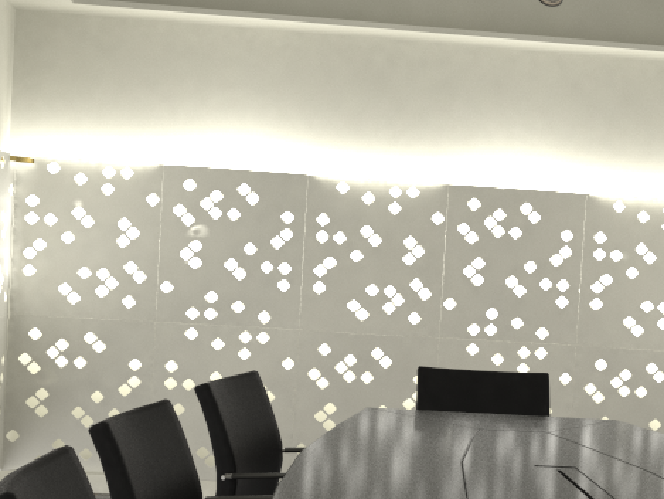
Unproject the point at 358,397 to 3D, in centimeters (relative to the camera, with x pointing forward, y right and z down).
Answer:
(531, 11, 63)

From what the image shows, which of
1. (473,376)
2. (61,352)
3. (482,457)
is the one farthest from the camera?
(61,352)

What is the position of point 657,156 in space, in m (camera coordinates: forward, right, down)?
(5.49, 1.44, -0.41)

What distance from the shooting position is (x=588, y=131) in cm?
548

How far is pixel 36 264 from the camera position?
5.28m

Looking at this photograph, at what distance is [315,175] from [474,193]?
70 cm

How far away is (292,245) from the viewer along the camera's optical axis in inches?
209

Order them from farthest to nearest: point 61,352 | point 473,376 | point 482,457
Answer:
point 61,352, point 473,376, point 482,457

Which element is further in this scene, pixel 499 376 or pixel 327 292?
pixel 327 292

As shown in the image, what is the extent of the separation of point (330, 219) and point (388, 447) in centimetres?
257

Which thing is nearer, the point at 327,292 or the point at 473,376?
the point at 473,376

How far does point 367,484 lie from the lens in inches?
92.1

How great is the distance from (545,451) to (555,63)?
9.66ft

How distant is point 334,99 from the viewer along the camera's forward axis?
17.9 feet

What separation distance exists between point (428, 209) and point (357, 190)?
31cm

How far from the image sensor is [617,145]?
18.0ft

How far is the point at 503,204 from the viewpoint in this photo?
5.31 meters

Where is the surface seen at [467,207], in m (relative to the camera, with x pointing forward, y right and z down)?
(5.32, 0.58, -0.18)

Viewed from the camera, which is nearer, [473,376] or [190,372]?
[473,376]

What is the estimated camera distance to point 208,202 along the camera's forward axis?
5448 mm

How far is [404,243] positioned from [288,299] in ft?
1.88

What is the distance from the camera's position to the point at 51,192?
5302 millimetres

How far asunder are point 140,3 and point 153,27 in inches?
9.6
